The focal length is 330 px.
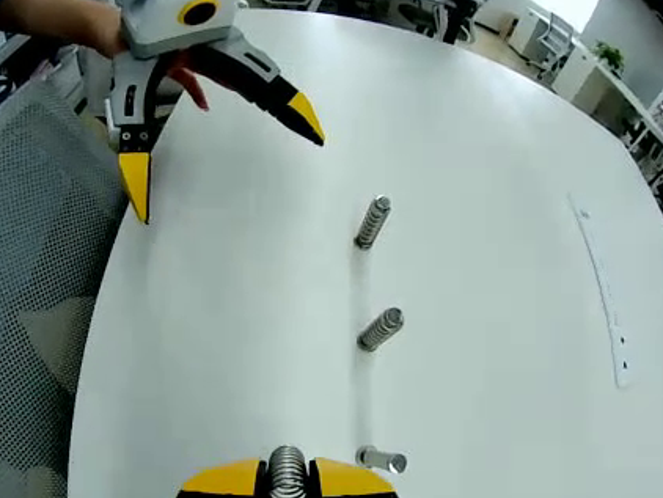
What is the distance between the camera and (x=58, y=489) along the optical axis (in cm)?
13.5

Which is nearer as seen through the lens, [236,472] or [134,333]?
[236,472]

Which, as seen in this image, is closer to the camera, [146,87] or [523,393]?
[146,87]

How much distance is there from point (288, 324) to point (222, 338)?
5.0cm

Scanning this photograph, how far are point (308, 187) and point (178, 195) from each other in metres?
0.12

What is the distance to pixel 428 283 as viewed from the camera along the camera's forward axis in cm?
28.1

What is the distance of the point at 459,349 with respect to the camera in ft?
0.84

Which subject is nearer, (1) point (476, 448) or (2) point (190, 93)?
(1) point (476, 448)

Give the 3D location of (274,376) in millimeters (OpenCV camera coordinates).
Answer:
(-39, 88, 216)

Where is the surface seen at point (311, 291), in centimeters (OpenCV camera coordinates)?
(-1.5, 3.3, 25.6)

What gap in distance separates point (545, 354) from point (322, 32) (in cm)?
61.1

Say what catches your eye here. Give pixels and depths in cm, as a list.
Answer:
- bare pin [379, 459]: 16.3 cm
- spring [285, 484]: 8.8 cm

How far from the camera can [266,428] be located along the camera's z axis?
19.7 cm

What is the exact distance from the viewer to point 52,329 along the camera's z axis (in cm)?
19.9

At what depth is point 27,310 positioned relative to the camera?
0.18 meters

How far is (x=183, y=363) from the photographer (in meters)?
0.21

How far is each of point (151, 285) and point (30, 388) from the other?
0.14m

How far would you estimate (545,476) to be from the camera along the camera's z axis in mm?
208
